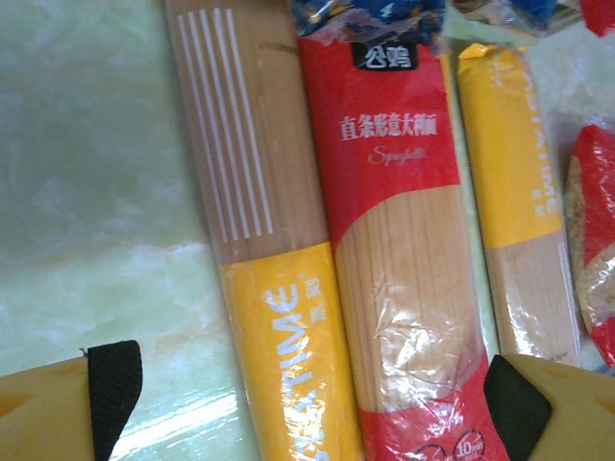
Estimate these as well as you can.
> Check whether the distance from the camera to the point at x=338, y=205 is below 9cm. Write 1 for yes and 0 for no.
0
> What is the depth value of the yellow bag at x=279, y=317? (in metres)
around 0.181m
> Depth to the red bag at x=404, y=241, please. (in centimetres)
around 19.9cm
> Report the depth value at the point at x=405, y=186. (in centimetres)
around 20.0cm
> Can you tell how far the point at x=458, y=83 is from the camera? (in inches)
around 11.5in
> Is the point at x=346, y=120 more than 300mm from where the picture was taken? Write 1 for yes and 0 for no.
0
